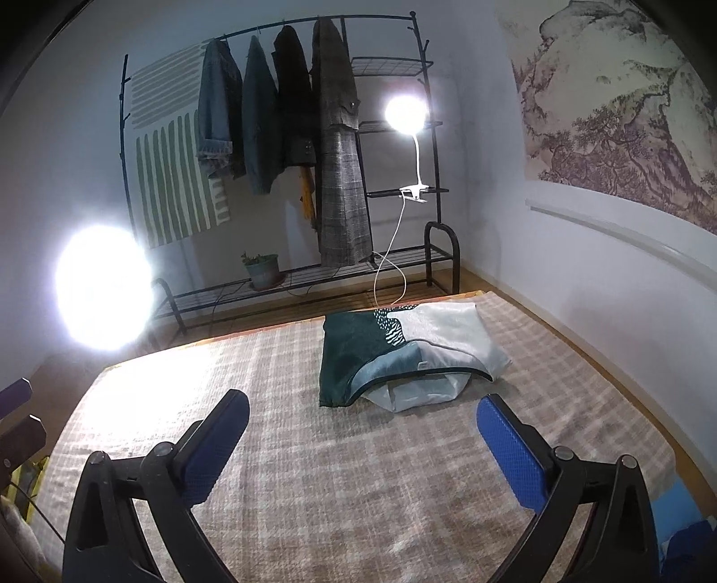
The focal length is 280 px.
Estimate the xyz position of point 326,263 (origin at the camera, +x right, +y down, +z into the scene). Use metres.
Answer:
(-0.115, -0.178, 0.994)

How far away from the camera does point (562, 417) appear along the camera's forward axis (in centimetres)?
32.5

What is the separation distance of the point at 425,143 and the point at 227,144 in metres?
1.038

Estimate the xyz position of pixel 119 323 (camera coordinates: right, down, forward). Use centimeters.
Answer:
(-64.2, 2.7, 54.4)

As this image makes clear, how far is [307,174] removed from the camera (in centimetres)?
90.7

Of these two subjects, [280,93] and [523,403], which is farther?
[280,93]

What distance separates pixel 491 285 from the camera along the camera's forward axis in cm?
144.9

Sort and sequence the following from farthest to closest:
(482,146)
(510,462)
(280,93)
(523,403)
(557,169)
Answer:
(482,146), (557,169), (280,93), (523,403), (510,462)

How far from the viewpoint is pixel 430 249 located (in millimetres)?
1375

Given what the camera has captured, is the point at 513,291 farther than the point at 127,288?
Yes

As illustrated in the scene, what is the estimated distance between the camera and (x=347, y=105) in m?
0.659

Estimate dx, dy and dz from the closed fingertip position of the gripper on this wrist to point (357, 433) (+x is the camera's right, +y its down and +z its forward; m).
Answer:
(-0.002, 0.137, 0.248)

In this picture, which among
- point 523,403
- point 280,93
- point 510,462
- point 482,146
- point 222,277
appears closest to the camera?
point 510,462

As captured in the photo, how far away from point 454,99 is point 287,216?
1176mm

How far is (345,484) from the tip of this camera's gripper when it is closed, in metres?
0.254

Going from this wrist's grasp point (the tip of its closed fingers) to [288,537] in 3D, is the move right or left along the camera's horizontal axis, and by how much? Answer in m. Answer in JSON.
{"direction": "left", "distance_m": 0.083}

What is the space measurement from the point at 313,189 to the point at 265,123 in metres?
0.352

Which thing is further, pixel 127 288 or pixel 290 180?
pixel 290 180

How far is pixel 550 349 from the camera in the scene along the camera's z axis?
0.463 m

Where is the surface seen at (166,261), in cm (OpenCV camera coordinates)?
(-112.7, -30.6, 133.8)

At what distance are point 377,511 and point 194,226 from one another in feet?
3.773

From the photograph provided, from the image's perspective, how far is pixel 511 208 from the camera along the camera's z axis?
3.700 feet

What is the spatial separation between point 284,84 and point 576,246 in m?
1.169

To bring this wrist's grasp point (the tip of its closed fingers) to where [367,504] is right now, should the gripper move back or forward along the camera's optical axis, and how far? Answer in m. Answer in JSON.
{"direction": "forward", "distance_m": 0.148}

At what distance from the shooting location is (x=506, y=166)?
41.61 inches

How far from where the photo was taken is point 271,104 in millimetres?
597

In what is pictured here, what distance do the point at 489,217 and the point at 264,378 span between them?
137.3 centimetres
